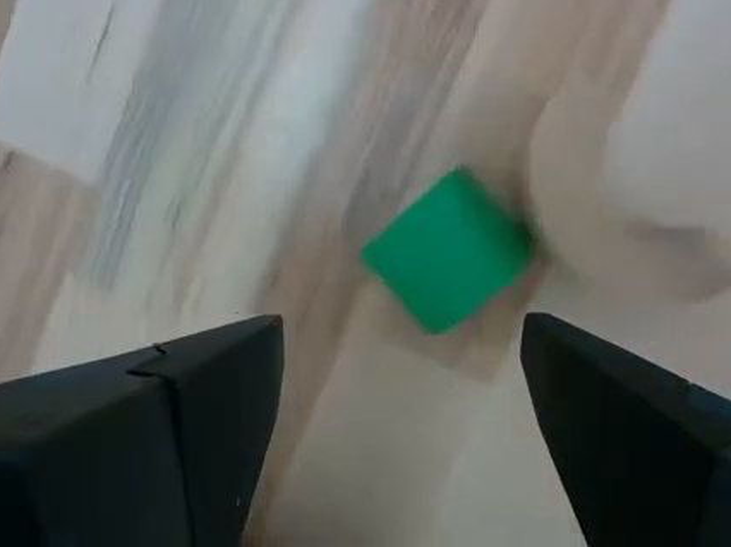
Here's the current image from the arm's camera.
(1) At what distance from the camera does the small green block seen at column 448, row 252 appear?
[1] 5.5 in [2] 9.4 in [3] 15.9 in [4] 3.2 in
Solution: 1
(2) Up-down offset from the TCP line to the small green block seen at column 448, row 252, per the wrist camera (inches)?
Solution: Up: 0.2 in.
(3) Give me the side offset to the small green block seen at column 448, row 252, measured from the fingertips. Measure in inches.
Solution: Right: 0.5 in.
